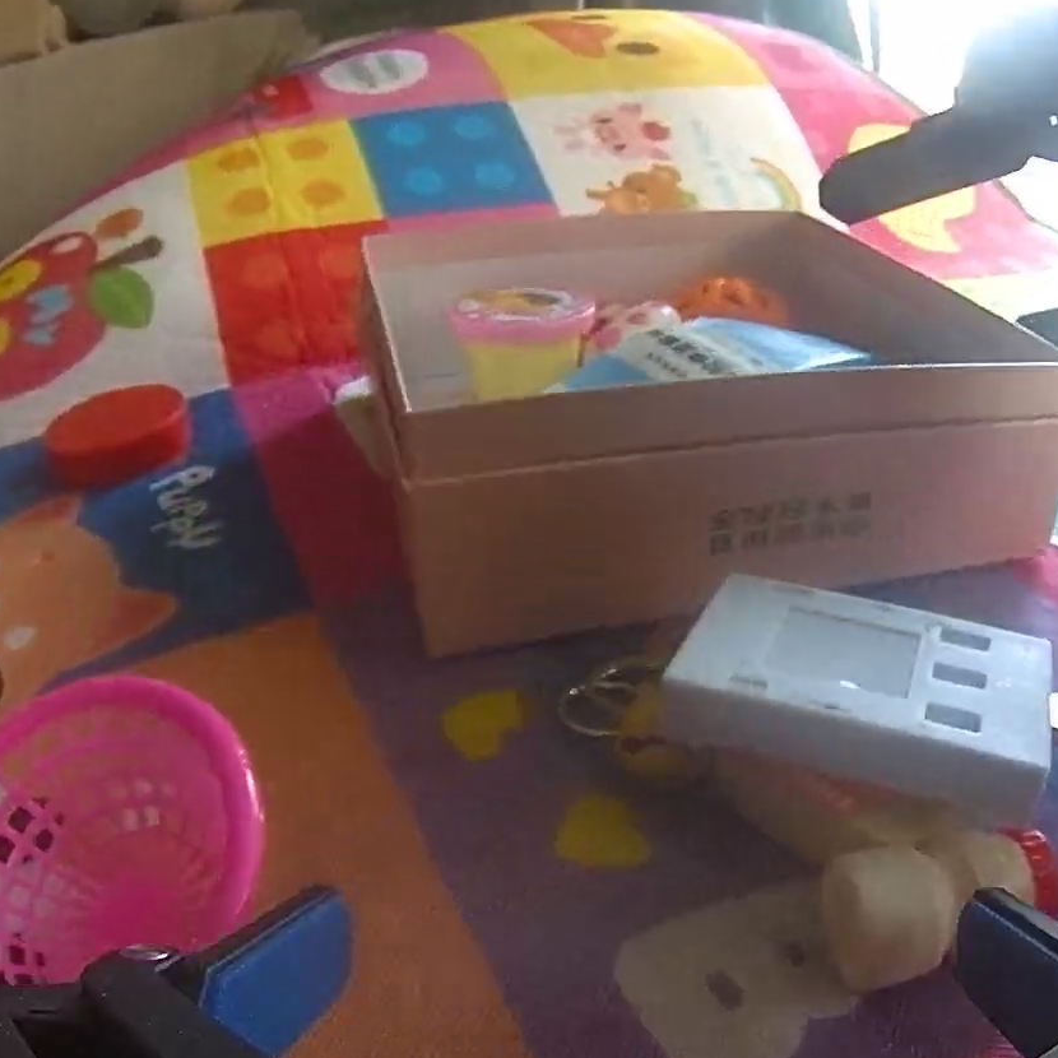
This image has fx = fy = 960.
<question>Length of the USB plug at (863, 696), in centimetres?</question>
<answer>7.8 cm.</answer>
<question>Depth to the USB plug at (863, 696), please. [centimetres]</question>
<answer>18.5 cm.</answer>
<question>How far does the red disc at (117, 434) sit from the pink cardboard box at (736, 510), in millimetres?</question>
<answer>248 mm.</answer>
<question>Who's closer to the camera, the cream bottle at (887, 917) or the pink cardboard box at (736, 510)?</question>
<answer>The cream bottle.</answer>
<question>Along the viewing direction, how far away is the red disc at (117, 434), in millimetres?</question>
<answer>325 mm.</answer>
